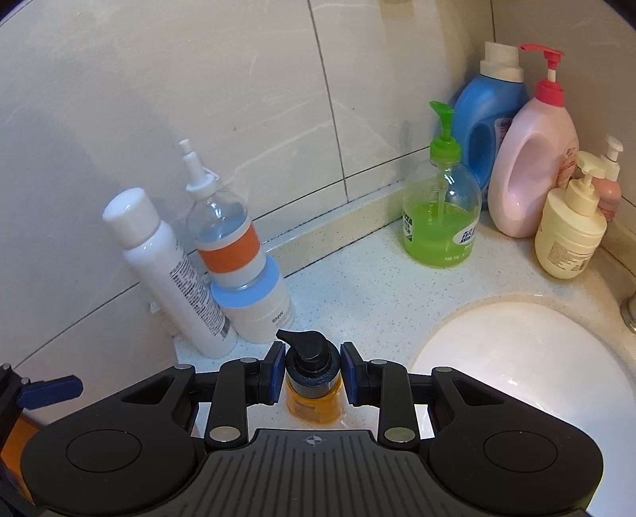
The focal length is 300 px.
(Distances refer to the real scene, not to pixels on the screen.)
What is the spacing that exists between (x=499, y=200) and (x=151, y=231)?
0.321m

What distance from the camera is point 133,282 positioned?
25.7cm

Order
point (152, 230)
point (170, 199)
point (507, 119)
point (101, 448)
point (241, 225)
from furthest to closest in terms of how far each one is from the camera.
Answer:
point (507, 119) → point (170, 199) → point (241, 225) → point (152, 230) → point (101, 448)

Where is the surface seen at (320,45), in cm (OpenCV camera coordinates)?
(0.5, -20.4, 20.3)

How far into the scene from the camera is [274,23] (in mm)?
175

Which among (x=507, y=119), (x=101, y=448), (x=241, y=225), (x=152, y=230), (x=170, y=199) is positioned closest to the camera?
(x=101, y=448)

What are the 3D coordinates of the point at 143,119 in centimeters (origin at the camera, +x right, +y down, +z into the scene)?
(-13.3, -12.3, 17.9)

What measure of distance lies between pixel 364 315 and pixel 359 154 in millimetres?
168

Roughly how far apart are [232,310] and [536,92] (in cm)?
38.2

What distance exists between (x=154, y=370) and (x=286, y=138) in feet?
1.048

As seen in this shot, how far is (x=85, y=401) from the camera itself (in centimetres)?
30.2

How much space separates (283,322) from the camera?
27.5cm

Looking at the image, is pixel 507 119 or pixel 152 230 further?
pixel 507 119

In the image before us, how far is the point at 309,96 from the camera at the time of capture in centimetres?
23.3

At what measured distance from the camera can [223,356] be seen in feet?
0.907

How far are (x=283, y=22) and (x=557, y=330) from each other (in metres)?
0.412

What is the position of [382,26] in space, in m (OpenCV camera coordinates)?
(0.066, -0.246, 0.209)

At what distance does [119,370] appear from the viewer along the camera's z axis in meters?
0.308

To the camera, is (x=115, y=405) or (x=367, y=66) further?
(x=367, y=66)

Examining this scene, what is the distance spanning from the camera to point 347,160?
11.66 inches

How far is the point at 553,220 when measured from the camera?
8.66 inches

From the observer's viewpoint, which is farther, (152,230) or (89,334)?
(89,334)

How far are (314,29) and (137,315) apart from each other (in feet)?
1.089
